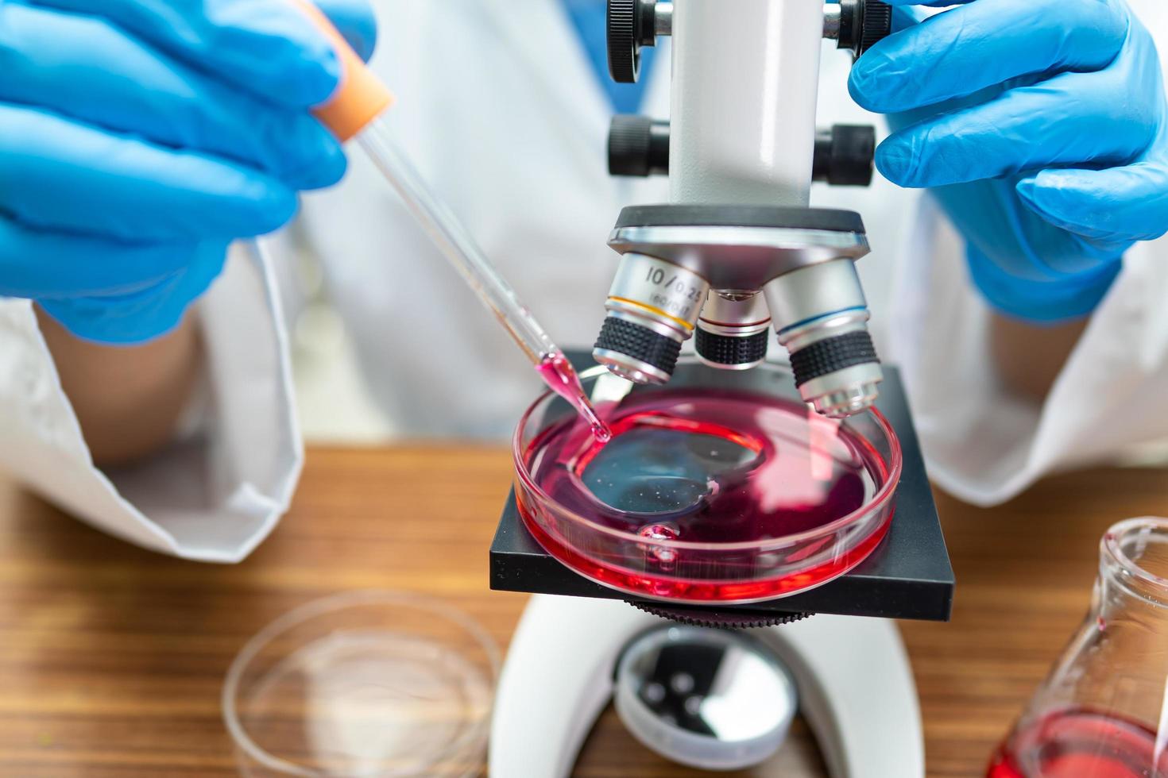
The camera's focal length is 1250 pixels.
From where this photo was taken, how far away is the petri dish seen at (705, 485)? Approximately 30.9 centimetres
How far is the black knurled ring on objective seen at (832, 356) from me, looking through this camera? Approximately 26.3 centimetres
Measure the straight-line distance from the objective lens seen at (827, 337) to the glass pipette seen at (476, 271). Approximately 11.4 centimetres
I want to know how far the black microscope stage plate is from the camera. Approximately 28.1 centimetres
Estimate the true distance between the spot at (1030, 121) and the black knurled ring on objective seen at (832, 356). Approximately 11.2 centimetres
